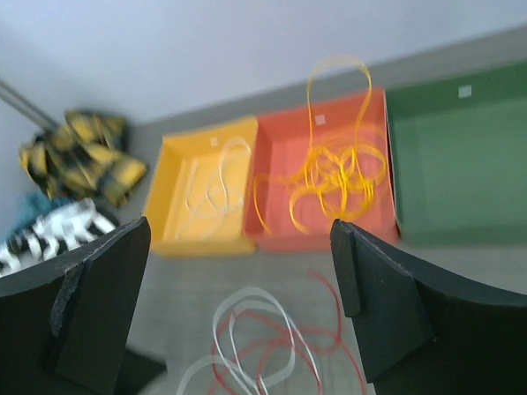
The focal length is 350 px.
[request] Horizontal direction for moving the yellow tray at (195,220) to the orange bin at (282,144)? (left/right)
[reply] Right
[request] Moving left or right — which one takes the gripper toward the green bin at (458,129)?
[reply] Right
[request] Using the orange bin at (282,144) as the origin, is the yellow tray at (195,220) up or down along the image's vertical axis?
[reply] Down
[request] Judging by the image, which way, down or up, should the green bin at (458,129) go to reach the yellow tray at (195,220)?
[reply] Down
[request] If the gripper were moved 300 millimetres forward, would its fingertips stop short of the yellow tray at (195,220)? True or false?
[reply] False
